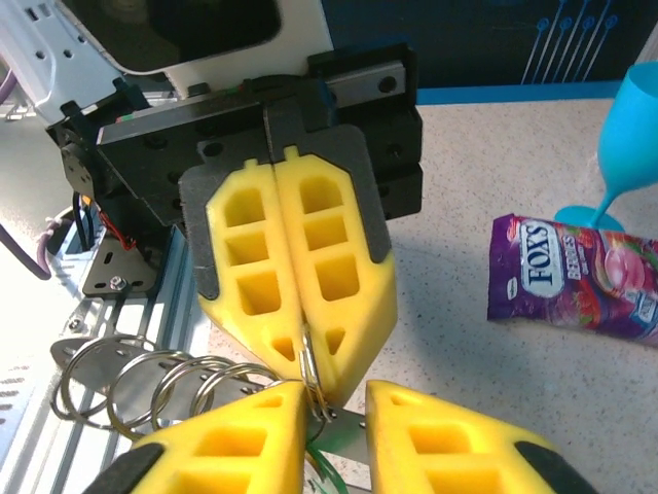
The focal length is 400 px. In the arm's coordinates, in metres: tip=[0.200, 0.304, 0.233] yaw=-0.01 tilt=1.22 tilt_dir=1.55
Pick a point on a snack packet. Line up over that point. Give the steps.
Snack packet: pixel (556, 273)
Going straight down, the gripper lands at: (336, 400)
Error right in the image ≈ 0.208 m
Error up in the image ≈ 0.196 m
Image right, in the arm's axes = (cos(yaw), sin(yaw)) = (cos(-0.01), sin(-0.01)) = (1.000, -0.010)
Image up, in the arm's axes = (-sin(yaw), cos(yaw)) = (0.010, 1.000)
Move = error right * image right + error up * image up = 0.208 * (1.000, -0.010) + 0.196 * (0.010, 1.000) = (0.210, 0.194) m
Target = tip + move = (0.200, 0.304) + (0.210, 0.194) = (0.410, 0.498) m
Distance to move = sqrt(0.210^2 + 0.194^2) = 0.286 m
Lined up already (within 0.02 m)? 0.286 >= 0.02, so no
